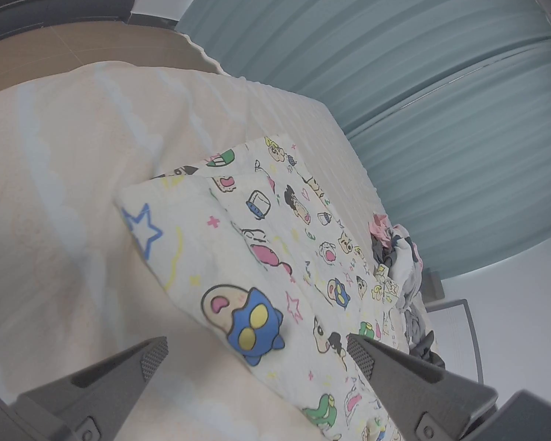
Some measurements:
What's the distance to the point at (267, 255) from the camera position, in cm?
14.7
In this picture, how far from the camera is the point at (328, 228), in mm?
327
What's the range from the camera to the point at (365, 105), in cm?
116.6
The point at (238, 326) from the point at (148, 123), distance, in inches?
6.7
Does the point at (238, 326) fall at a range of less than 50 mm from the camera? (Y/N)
N
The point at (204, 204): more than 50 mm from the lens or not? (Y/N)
Y
